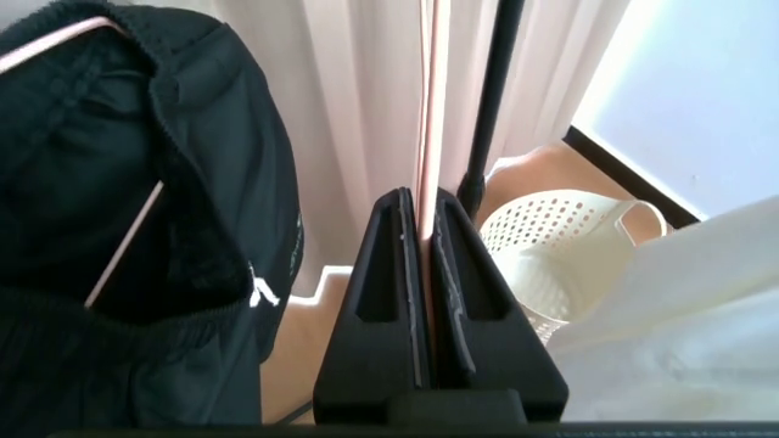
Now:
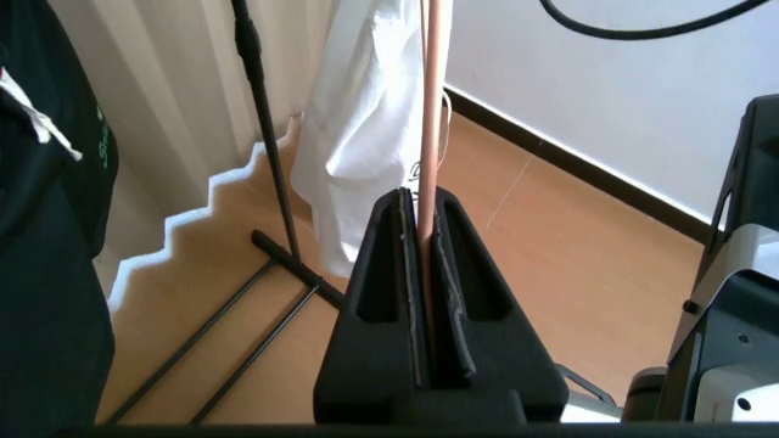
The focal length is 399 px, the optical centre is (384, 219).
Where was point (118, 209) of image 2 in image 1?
hidden
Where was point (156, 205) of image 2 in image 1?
[319, 252]
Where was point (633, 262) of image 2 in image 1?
out of view
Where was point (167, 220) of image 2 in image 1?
[325, 268]
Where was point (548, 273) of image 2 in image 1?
out of view
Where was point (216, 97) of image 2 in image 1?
[397, 170]
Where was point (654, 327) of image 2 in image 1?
out of view
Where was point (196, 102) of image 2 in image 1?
[378, 172]
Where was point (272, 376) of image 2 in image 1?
out of view
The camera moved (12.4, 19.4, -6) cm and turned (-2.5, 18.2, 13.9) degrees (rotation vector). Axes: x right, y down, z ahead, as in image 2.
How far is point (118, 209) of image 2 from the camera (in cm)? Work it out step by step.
In image 1: hidden, so can't triangulate
Depth by eye: about 98.1 cm
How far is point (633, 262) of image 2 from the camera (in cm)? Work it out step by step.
In image 1: out of view, so can't triangulate
Depth by eye: about 133.7 cm
